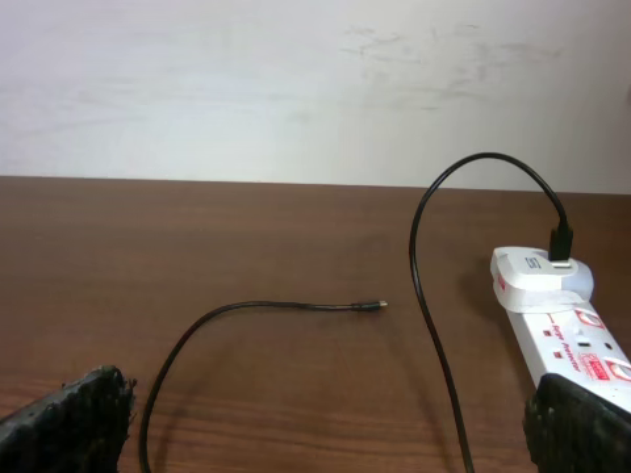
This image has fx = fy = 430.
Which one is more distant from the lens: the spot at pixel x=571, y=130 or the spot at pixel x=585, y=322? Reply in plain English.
Comparing the spot at pixel x=571, y=130 with the spot at pixel x=585, y=322, the object at greater depth is the spot at pixel x=571, y=130.
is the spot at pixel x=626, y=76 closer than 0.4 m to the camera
Nope
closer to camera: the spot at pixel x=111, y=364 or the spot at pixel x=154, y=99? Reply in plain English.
Comparing the spot at pixel x=111, y=364 with the spot at pixel x=154, y=99, the nearer to the camera is the spot at pixel x=111, y=364.
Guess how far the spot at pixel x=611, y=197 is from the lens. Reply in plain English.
In camera coordinates, the spot at pixel x=611, y=197 has a depth of 0.574 m.
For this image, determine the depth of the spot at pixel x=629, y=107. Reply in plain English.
The distance between the lens and the spot at pixel x=629, y=107 is 0.531 m.
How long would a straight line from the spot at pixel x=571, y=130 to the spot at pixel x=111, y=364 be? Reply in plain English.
Straight-line distance, the spot at pixel x=571, y=130 to the spot at pixel x=111, y=364: 0.596 m.
